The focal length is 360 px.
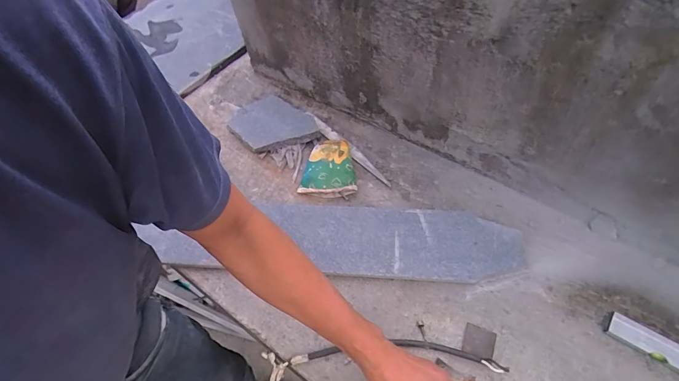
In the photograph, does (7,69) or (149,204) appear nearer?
(7,69)

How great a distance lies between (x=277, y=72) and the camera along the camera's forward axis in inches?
34.86

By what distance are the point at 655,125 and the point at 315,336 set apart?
0.54m

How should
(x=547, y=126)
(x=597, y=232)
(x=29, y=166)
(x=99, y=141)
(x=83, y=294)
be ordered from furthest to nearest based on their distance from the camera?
(x=597, y=232) > (x=547, y=126) > (x=83, y=294) > (x=99, y=141) > (x=29, y=166)

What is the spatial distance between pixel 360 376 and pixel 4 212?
47.6 cm

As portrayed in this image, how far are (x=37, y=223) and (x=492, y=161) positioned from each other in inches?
25.27

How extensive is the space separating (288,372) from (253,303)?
734 millimetres

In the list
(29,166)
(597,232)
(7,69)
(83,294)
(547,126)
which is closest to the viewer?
(7,69)

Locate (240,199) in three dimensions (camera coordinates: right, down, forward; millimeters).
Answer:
(-108, 10, 389)

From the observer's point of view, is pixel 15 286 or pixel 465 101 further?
pixel 465 101

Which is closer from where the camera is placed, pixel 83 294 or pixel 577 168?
pixel 83 294

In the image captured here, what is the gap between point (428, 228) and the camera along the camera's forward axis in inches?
24.48

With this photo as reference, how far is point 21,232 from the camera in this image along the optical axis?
199 mm

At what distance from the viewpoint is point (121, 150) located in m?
0.23

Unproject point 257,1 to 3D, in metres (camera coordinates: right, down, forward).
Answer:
(-0.168, -0.387, 0.731)

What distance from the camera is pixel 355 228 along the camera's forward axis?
63.3 centimetres

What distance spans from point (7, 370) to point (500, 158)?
2.180 feet

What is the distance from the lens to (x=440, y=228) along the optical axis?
2.032ft

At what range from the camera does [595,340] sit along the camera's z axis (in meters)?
0.53

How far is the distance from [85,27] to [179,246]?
52.0 cm

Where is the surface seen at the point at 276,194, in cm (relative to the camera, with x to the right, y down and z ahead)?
(-12.9, 0.8, 72.9)

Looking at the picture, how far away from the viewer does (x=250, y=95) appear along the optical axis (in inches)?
35.88

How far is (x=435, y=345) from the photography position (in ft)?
1.76
